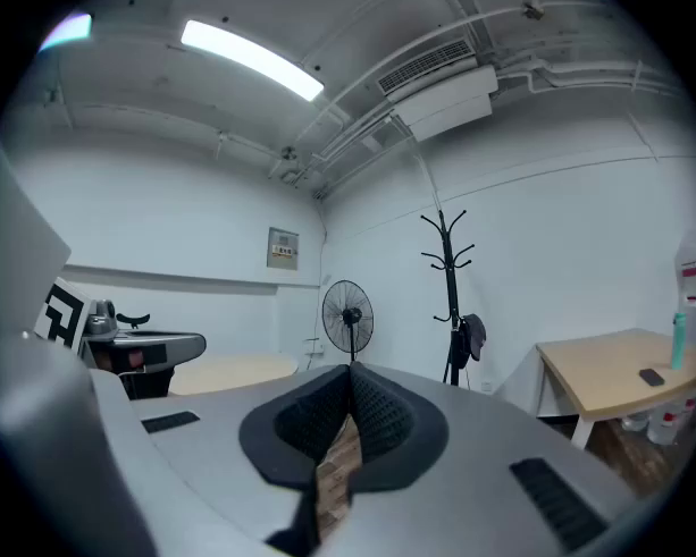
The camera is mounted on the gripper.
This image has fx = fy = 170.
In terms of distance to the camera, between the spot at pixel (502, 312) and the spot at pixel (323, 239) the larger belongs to the spot at pixel (323, 239).
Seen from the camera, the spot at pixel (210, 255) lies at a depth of 1.70 metres.
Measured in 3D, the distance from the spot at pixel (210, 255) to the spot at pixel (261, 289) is 0.81 metres.
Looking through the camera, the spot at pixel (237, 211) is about 1.98 metres away.
